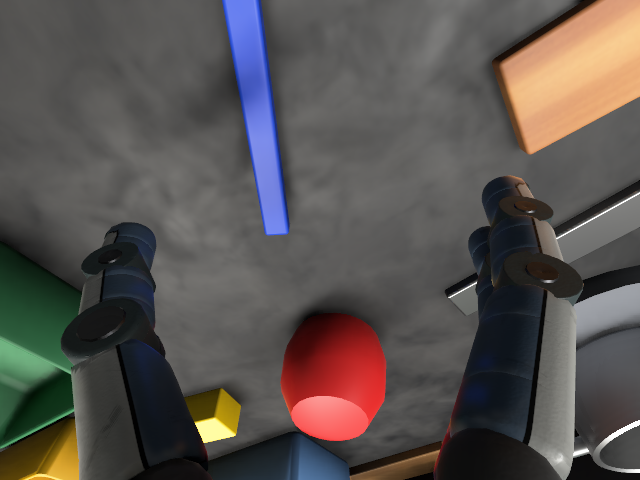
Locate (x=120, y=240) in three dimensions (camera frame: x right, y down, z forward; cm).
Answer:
(-6.3, 0.0, 10.5)

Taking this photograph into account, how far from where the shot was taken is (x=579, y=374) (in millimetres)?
232

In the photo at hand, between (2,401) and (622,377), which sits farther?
(2,401)

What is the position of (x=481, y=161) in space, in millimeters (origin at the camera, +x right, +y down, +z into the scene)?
(85, -41, 176)

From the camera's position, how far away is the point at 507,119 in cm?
16.3

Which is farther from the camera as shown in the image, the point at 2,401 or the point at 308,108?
the point at 2,401

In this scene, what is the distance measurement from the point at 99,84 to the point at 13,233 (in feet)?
0.374

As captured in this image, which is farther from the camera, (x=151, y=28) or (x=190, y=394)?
(x=190, y=394)

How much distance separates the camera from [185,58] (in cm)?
14.5

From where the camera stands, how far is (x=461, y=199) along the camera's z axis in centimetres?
18.9

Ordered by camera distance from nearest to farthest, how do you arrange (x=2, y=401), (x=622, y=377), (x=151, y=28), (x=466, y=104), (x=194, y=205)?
(x=151, y=28), (x=466, y=104), (x=194, y=205), (x=622, y=377), (x=2, y=401)

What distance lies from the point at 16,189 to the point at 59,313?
0.076 m

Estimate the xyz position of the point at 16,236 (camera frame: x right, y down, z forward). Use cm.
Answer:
(-17.9, -0.2, 19.7)

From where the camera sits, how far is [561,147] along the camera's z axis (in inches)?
6.78

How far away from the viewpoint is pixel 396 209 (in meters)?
0.192

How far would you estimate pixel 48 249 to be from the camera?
20.3 cm

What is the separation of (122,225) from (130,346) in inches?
2.23

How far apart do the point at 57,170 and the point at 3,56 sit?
0.052m

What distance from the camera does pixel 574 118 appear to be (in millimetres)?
154

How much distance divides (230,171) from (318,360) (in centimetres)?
12.3

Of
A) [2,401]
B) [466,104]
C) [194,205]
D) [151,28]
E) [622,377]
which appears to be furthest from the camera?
[2,401]

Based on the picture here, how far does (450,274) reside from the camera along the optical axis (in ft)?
0.730

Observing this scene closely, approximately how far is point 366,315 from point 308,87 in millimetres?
160
